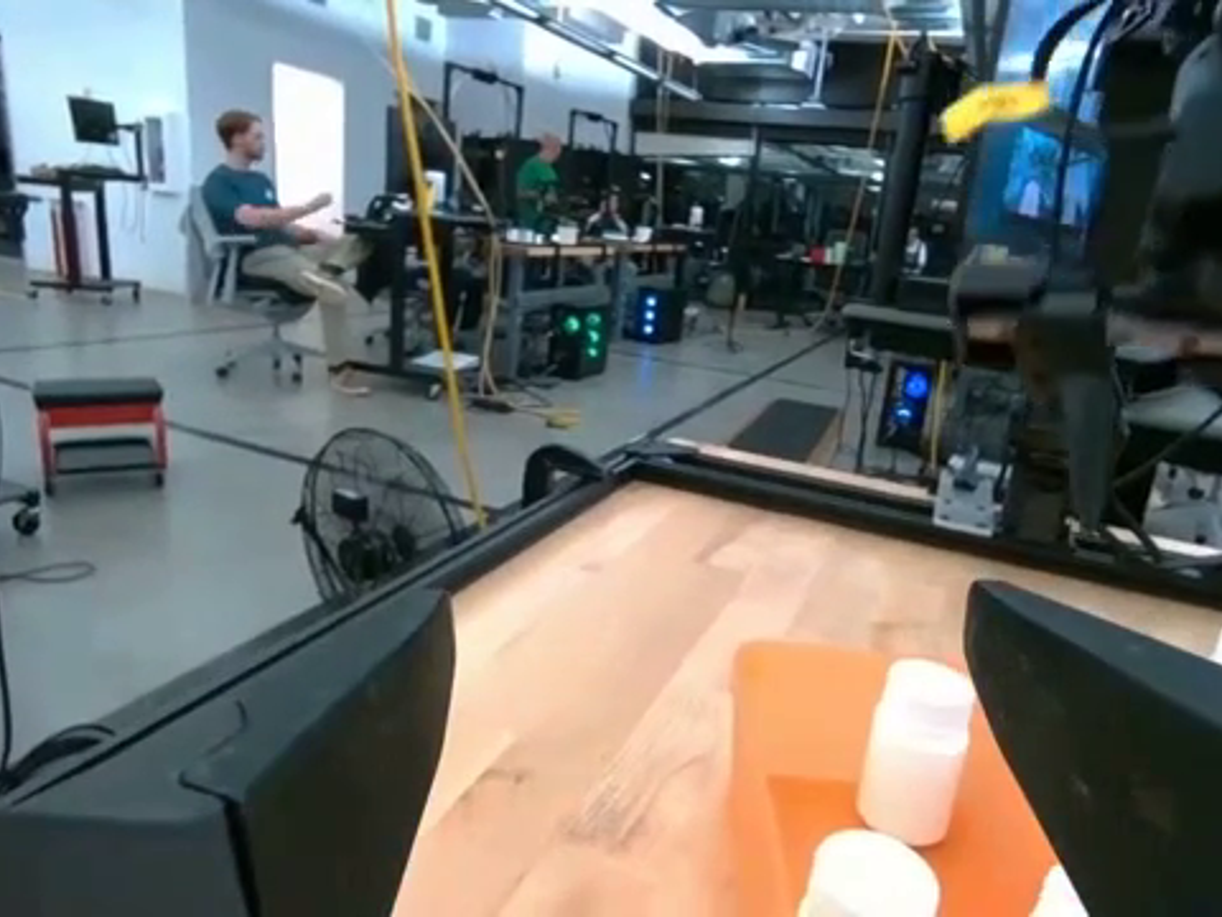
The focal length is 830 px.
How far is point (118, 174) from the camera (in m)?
4.889
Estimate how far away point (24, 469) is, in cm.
286.4
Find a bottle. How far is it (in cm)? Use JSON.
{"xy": [917, 747], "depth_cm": 34.0}
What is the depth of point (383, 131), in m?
5.655
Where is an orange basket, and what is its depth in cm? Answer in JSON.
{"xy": [805, 683], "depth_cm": 38.4}
